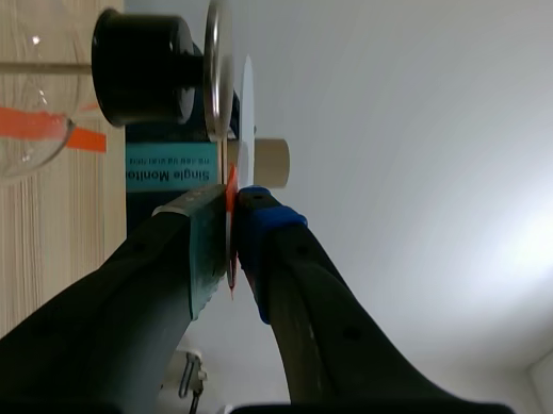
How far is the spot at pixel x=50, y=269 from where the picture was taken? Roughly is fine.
~13 in

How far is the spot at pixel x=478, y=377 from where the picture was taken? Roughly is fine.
~94 in

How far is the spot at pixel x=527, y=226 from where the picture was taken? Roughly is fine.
~55 in

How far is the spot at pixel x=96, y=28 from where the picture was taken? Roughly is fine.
~5 in

